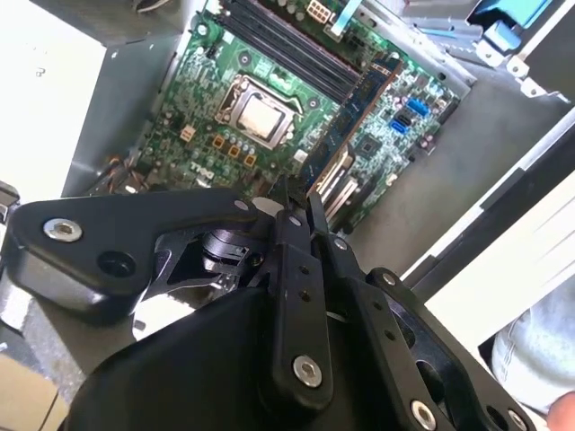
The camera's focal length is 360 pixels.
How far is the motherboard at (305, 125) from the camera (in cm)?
35.7
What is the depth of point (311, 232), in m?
0.130
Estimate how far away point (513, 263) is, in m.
0.457
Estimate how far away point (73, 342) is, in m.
0.061
